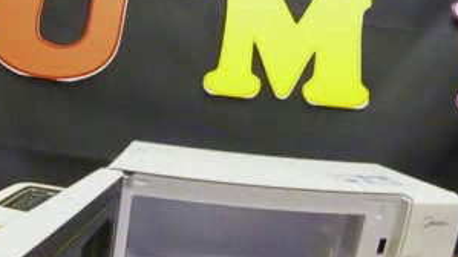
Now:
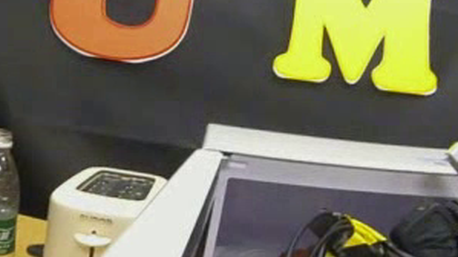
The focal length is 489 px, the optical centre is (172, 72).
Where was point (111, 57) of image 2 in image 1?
[44, 76]
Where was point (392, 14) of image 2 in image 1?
[324, 29]
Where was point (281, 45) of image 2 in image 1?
[211, 62]
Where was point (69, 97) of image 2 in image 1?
[5, 115]
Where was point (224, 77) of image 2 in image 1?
[154, 94]
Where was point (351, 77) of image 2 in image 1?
[281, 92]
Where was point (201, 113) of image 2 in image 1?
[129, 130]
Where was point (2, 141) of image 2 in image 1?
out of view
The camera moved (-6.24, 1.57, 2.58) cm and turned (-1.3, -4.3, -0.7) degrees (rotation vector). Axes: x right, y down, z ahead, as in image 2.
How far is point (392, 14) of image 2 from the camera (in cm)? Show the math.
Match in image 1: (324, 29)
Lens distortion: too large to triangulate
Depth by eye ≈ 92.5 cm
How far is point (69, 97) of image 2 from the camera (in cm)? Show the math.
Match in image 1: (5, 115)
Lens distortion: too large to triangulate
Depth by eye ≈ 89.7 cm
